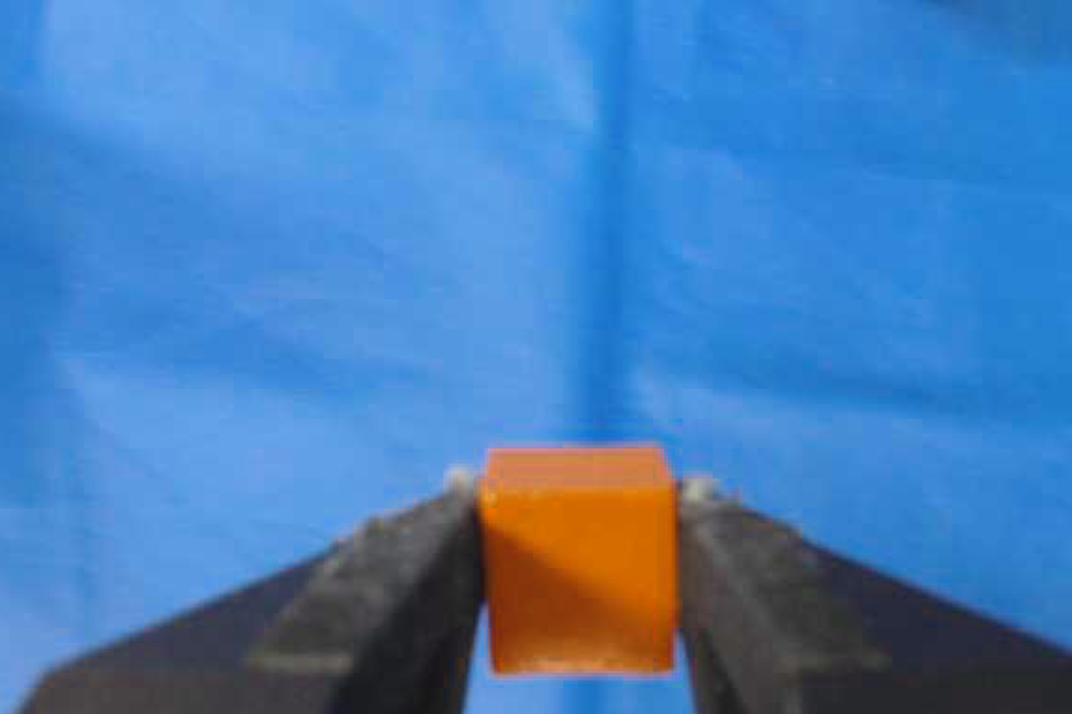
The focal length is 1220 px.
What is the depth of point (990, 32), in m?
0.37
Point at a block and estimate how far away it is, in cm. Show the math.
Position in the image: (580, 556)
Opposite edges: (577, 449), (580, 673)
Span in the image = sqrt((580 - 577)^2 + (673 - 449)^2) = 224 px
Real span ≈ 2.9 cm
Distance from the camera = focal length * real span / span in the image = 1220 * 2.9 / 224 = 15.8 cm
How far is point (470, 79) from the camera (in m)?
0.37
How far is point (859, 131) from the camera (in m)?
0.37
